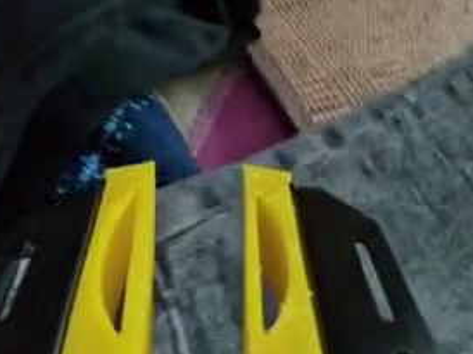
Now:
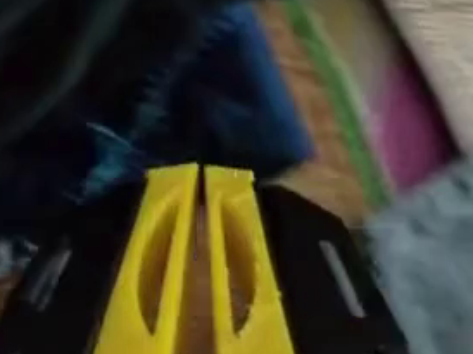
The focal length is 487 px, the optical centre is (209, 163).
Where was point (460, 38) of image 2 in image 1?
[313, 32]
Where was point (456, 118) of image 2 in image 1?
[297, 108]
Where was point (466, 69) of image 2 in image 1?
[317, 60]
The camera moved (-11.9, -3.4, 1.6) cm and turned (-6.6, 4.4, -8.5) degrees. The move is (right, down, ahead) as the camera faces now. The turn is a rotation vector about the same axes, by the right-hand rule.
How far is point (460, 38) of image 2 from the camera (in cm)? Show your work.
Same point in image 1: (313, 32)
Lens distortion: too large to triangulate
Estimated depth ≈ 32.8 cm
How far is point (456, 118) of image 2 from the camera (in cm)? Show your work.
Same point in image 1: (297, 108)
Lens distortion: too large to triangulate
Estimated depth ≈ 28.9 cm
